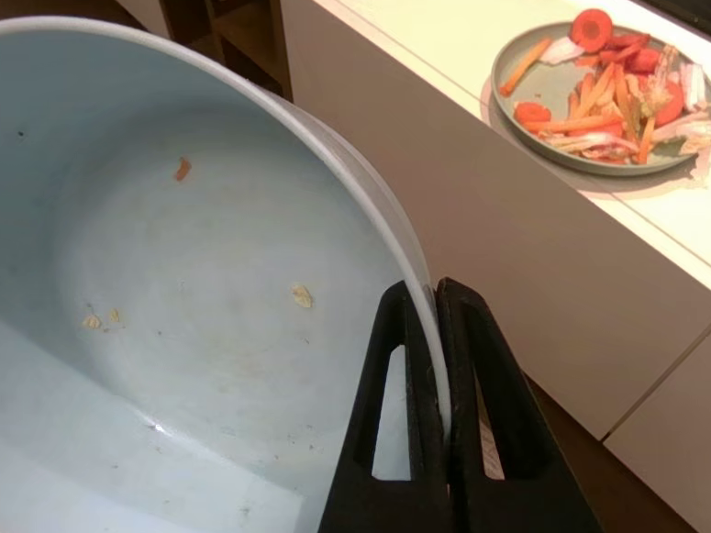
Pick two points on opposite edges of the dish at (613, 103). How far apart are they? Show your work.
Actual span: about 20.2 cm
Edges: (502, 50), (706, 148)
Apparent span = sqrt((706 - 502)^2 + (148 - 50)^2) = 226 px
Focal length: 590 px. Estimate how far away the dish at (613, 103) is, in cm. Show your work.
Distance from the camera = focal length * actual span / apparent span = 590 * 20.2 / 226 = 52.7 cm
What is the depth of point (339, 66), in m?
0.661
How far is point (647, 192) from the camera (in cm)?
48.6
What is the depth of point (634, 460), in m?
0.662
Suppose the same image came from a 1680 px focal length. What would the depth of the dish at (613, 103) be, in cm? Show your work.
Distance from the camera = focal length * actual span / apparent span = 1680 * 20.2 / 226 = 150.2 cm
